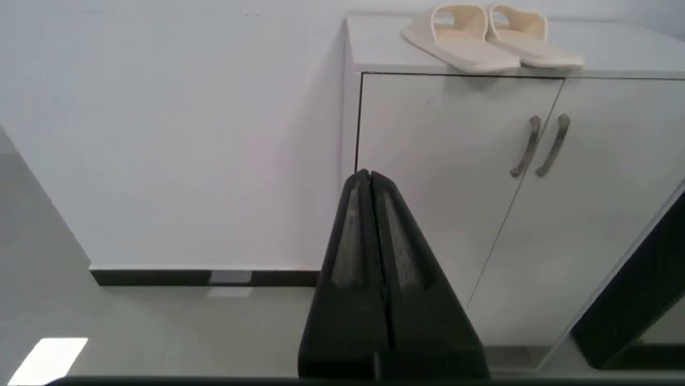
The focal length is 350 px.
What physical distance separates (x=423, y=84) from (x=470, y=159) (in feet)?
0.337

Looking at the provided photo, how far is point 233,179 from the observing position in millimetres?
625

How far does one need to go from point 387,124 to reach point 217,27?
292mm

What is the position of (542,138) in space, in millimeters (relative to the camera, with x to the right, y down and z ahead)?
(206, -62, 354)

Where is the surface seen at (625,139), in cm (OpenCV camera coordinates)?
(29.5, -6.1, 35.6)

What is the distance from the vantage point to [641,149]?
1.192 ft

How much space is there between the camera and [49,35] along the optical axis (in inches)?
18.58

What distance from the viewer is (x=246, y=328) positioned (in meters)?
0.702

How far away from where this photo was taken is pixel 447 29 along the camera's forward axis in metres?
0.365

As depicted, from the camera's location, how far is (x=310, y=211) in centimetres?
67.7

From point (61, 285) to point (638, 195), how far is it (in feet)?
3.441

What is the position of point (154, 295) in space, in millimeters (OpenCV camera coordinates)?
(-403, 208, 750)

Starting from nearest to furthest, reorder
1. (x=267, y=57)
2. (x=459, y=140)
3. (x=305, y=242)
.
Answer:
(x=459, y=140)
(x=267, y=57)
(x=305, y=242)

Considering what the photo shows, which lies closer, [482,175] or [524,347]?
[482,175]

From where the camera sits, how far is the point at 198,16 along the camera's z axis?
1.503 feet

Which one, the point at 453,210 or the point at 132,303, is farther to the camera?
the point at 132,303

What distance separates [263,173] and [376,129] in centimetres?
32.1

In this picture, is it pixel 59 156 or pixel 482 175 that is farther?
pixel 59 156

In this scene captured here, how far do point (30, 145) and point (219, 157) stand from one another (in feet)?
1.045

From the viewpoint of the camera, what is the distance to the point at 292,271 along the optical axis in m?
0.777

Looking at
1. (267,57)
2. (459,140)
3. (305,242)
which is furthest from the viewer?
(305,242)

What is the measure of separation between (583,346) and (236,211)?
2.432 ft

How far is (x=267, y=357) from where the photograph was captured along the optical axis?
26.10 inches
